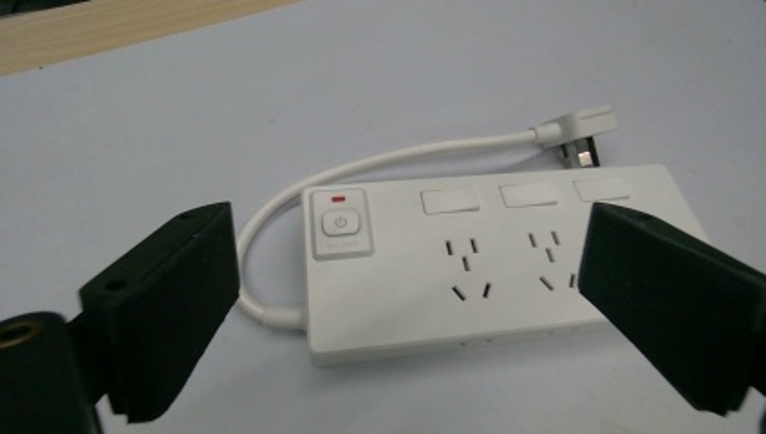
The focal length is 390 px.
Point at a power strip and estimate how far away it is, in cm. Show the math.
Location: (443, 257)
Endpoints: (499, 176), (510, 340)
Apparent span = sqrt((510 - 499)^2 + (340 - 176)^2) = 164 px
Real span: about 8.7 cm
Depth = focal length * real span / apparent span = 390 * 8.7 / 164 = 20.7 cm
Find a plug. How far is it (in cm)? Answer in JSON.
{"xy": [568, 131], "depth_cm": 23.4}
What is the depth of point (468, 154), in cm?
25.5
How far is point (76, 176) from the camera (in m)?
0.224
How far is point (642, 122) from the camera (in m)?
0.281
